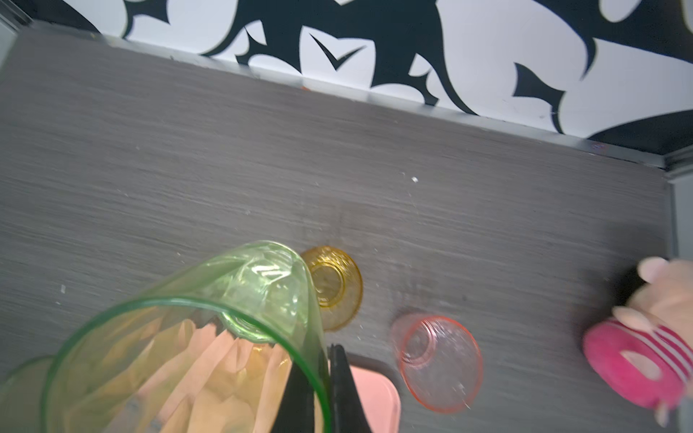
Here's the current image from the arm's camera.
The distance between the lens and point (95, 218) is fourteen inches.
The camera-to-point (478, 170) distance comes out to fifteen inches.
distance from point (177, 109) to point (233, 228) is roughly eight inches
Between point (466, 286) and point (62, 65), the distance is twenty-nine inches.
